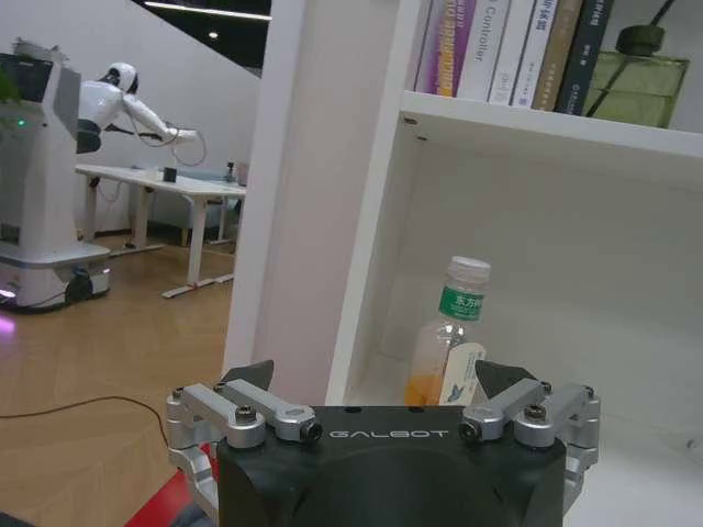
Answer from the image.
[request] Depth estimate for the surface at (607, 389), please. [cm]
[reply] 60.6 cm.
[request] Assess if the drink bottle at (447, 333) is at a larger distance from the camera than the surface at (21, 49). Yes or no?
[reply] no
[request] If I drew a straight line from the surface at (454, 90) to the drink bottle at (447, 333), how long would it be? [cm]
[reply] Looks like 23.9 cm.
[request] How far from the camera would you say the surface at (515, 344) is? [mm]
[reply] The camera is 626 mm from the surface at (515, 344).
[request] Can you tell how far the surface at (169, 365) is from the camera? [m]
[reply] Around 1.996 m.
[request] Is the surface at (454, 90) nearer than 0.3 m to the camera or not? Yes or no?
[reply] no
